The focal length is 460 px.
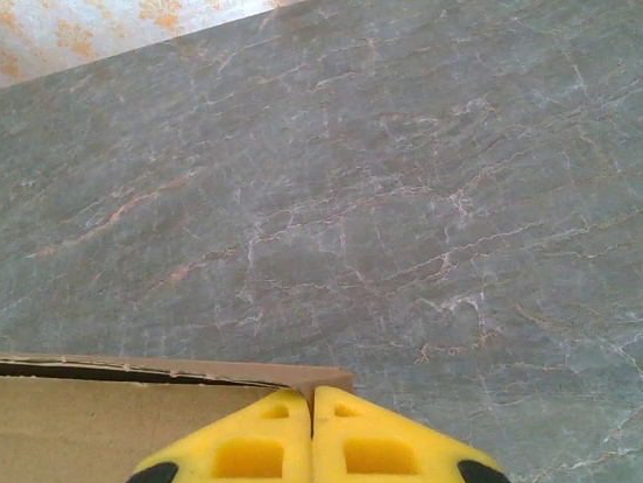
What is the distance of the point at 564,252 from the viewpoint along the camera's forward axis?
0.252 metres

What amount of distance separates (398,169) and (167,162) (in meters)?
0.226

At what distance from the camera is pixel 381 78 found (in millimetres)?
384

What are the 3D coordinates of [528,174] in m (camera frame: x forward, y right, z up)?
(0.286, 0.130, 0.042)

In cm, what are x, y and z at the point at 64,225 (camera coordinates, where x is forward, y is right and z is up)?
(42.9, -24.5, 1.5)

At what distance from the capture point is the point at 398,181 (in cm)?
31.9

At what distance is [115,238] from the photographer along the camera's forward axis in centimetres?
39.2

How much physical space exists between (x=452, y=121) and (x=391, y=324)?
0.161 m

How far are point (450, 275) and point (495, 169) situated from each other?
0.268ft

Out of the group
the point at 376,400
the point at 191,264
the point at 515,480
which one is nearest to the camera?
the point at 515,480

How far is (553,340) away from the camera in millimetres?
230

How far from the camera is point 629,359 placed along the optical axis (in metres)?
0.214

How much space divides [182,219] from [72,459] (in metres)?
0.265

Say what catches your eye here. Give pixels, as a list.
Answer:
- box (77, 428)

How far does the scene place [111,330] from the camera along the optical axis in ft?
1.103

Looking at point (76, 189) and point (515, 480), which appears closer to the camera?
point (515, 480)

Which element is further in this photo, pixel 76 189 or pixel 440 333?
pixel 76 189

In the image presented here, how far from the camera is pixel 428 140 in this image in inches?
12.99
